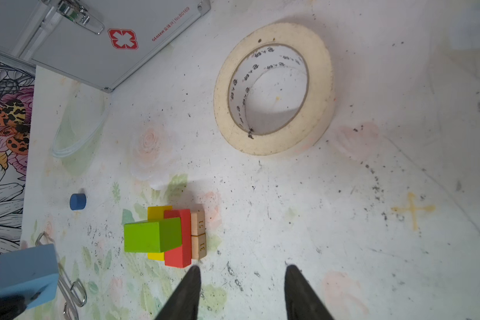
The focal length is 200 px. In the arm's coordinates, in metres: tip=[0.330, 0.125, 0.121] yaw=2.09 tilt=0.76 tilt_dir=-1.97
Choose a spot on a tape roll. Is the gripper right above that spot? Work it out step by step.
Tape roll: at (283, 45)
Where the gripper would land: (297, 231)
Error right in the image ≈ 0.003 m
Error up in the image ≈ 0.160 m
Image right, in the arm's axes = (cos(yaw), sin(yaw)) = (cos(2.09), sin(2.09)) = (-0.496, 0.868)
Image up, in the arm's axes = (-sin(yaw), cos(yaw)) = (-0.868, -0.496)
Move = error right * image right + error up * image up = 0.003 * (-0.496, 0.868) + 0.160 * (-0.868, -0.496) = (-0.140, -0.077) m
Target = tip + move = (0.330, 0.125) + (-0.140, -0.077) = (0.190, 0.048) m
Length of the move = sqrt((-0.140)^2 + (-0.077)^2) = 0.160 m
Lined up (within 0.02 m)? 0.160 >= 0.02, so no
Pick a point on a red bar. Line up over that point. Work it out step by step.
Red bar: at (179, 255)
Where the gripper would land: (297, 231)
Error right in the image ≈ -0.126 m
Error up in the image ≈ -0.031 m
Image right, in the arm's axes = (cos(yaw), sin(yaw)) = (cos(2.09), sin(2.09)) = (-0.496, 0.868)
Image up, in the arm's axes = (-sin(yaw), cos(yaw)) = (-0.868, -0.496)
Move = error right * image right + error up * image up = -0.126 * (-0.496, 0.868) + (-0.031) * (-0.868, -0.496) = (0.089, -0.094) m
Target = tip + move = (0.330, 0.125) + (0.089, -0.094) = (0.419, 0.031) m
Length of the move = sqrt(0.089^2 + (-0.094)^2) = 0.129 m
Lined up before the move (within 0.02 m)? 0.129 >= 0.02, so no
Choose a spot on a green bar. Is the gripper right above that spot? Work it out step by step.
Green bar: at (148, 236)
Where the gripper would land: (297, 231)
Error right in the image ≈ -0.140 m
Error up in the image ≈ -0.007 m
Image right, in the arm's axes = (cos(yaw), sin(yaw)) = (cos(2.09), sin(2.09)) = (-0.496, 0.868)
Image up, in the arm's axes = (-sin(yaw), cos(yaw)) = (-0.868, -0.496)
Move = error right * image right + error up * image up = -0.140 * (-0.496, 0.868) + (-0.007) * (-0.868, -0.496) = (0.076, -0.118) m
Target = tip + move = (0.330, 0.125) + (0.076, -0.118) = (0.406, 0.007) m
Length of the move = sqrt(0.076^2 + (-0.118)^2) = 0.140 m
Lined up (within 0.02 m)? 0.140 >= 0.02, so no
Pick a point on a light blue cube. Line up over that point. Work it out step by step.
Light blue cube: at (28, 267)
Where the gripper would land: (297, 231)
Error right in the image ≈ -0.163 m
Error up in the image ≈ -0.014 m
Image right, in the arm's axes = (cos(yaw), sin(yaw)) = (cos(2.09), sin(2.09)) = (-0.496, 0.868)
Image up, in the arm's axes = (-sin(yaw), cos(yaw)) = (-0.868, -0.496)
Move = error right * image right + error up * image up = -0.163 * (-0.496, 0.868) + (-0.014) * (-0.868, -0.496) = (0.093, -0.135) m
Target = tip + move = (0.330, 0.125) + (0.093, -0.135) = (0.423, -0.010) m
Length of the move = sqrt(0.093^2 + (-0.135)^2) = 0.164 m
Lined up before the move (within 0.02 m)? 0.164 >= 0.02, so no
